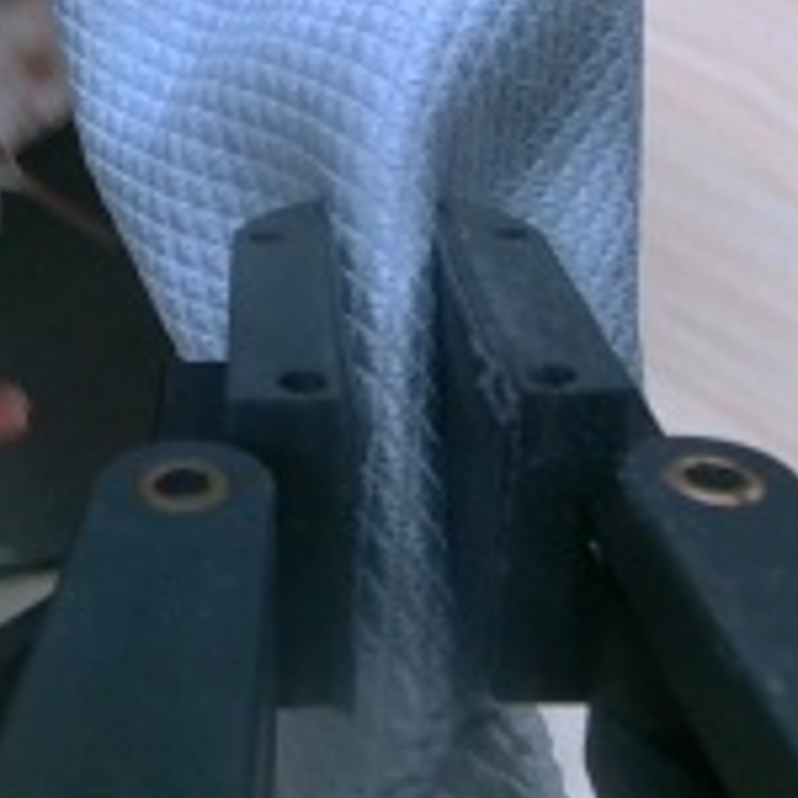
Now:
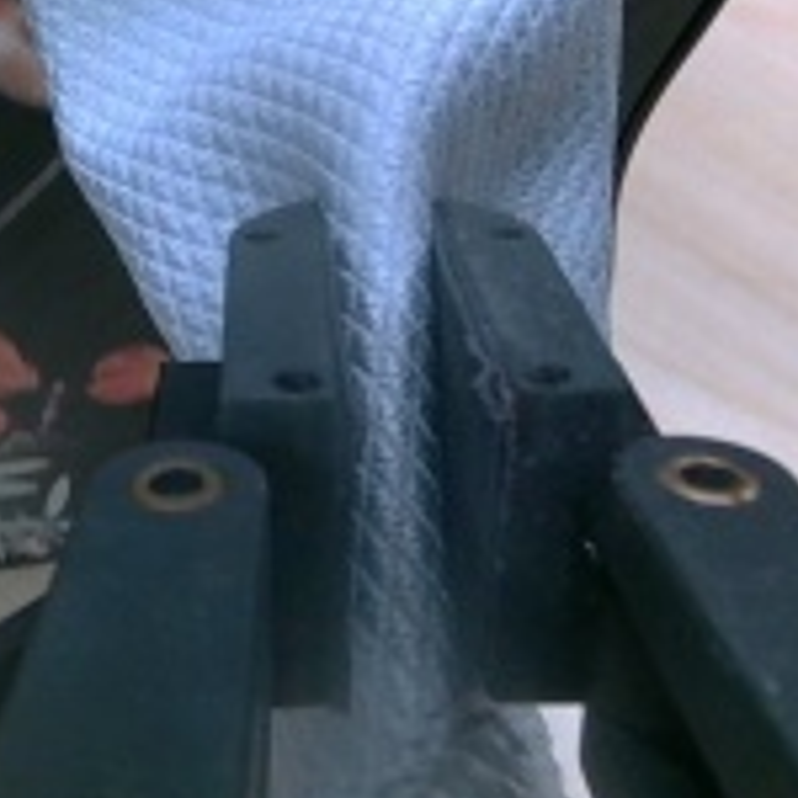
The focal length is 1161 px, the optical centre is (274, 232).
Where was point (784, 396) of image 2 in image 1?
hidden
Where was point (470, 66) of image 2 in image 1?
moved
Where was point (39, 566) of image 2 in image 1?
out of view
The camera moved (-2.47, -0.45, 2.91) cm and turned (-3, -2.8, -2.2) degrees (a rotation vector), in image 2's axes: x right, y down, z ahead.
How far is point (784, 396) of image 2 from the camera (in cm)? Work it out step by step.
Match in image 1: hidden, so can't triangulate
Estimated depth ≈ 30.8 cm
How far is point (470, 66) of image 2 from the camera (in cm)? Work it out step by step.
Match in image 1: it moved, so can't triangulate
Estimated depth ≈ 9.8 cm
